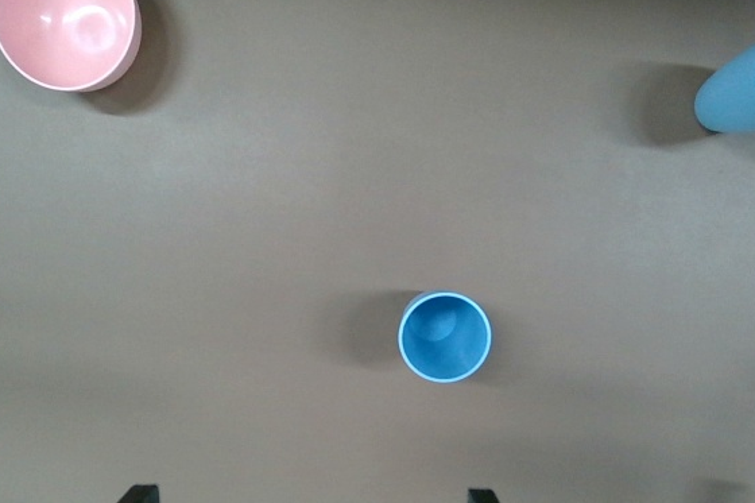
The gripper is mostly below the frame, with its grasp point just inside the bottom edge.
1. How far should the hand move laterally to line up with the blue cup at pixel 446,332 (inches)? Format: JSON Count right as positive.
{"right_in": 4}
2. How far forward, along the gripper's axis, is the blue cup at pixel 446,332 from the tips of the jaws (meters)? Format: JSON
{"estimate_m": 0.38}
